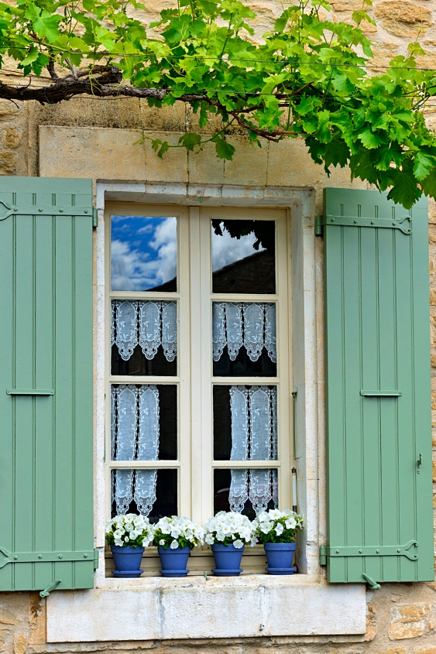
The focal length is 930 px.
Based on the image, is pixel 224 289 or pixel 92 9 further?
pixel 224 289

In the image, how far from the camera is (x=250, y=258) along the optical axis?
4.21m

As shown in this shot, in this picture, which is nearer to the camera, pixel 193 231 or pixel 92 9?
pixel 92 9

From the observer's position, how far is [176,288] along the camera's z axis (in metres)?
4.11

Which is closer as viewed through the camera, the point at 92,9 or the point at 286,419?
the point at 92,9

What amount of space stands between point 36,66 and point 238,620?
2274mm

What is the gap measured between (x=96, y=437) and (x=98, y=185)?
3.48 ft

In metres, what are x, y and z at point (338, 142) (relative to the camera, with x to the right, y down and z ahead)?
(0.45, -0.70, 3.51)

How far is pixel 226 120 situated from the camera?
3.69 meters

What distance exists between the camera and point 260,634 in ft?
12.3

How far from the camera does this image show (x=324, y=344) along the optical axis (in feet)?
13.0

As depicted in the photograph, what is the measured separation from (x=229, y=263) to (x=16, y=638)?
1.81 meters

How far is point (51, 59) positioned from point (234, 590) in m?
2.19

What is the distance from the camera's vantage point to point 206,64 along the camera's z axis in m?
3.29

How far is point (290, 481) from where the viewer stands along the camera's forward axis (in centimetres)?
409

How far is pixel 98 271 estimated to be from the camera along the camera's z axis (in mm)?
3871

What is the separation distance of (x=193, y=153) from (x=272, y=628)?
2.01 m

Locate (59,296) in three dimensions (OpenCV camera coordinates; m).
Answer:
(-0.64, -0.12, 3.73)

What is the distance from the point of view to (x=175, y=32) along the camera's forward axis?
3.36m

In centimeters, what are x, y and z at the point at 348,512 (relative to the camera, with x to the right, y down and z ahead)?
(54, 77, 384)

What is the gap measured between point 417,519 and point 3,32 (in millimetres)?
2503
